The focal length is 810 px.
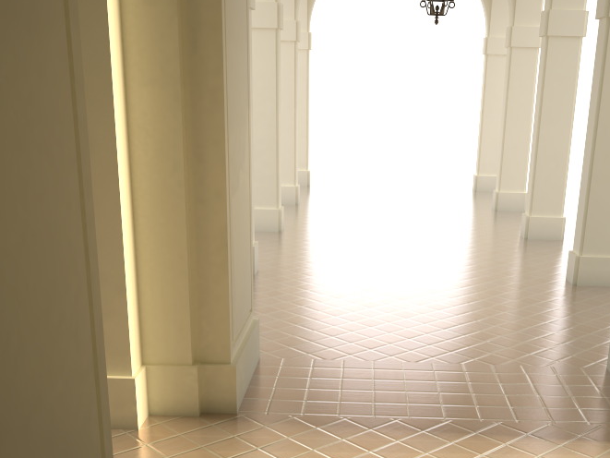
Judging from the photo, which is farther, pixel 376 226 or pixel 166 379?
pixel 376 226

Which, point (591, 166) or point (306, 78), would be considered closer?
point (591, 166)

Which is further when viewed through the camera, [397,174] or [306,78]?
[397,174]

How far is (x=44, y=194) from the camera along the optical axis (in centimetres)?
281

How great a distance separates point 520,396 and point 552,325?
256 centimetres

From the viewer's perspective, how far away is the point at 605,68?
11.0 metres

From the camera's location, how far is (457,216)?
17983 millimetres

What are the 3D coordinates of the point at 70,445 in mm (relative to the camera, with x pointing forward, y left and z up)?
(2972, 873, -801)

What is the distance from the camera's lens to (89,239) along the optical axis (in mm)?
3235

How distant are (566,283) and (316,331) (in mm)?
4526

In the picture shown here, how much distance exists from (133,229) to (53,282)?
140 inches

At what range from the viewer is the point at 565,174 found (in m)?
15.0

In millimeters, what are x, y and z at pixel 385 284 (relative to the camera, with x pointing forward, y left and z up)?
(11370, -1129, -780)

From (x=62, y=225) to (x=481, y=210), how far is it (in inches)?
659

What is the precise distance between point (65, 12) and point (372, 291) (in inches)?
324

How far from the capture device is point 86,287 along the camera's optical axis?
3189 millimetres

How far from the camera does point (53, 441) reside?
9.20ft

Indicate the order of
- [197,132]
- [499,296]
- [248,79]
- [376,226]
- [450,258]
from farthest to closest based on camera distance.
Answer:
[376,226], [450,258], [499,296], [248,79], [197,132]

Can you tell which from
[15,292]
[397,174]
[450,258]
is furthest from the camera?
[397,174]

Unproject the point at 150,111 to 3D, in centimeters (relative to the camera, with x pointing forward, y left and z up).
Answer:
(625, 112, 84)

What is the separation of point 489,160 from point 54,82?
813 inches

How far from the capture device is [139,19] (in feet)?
20.2

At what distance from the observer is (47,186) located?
112 inches
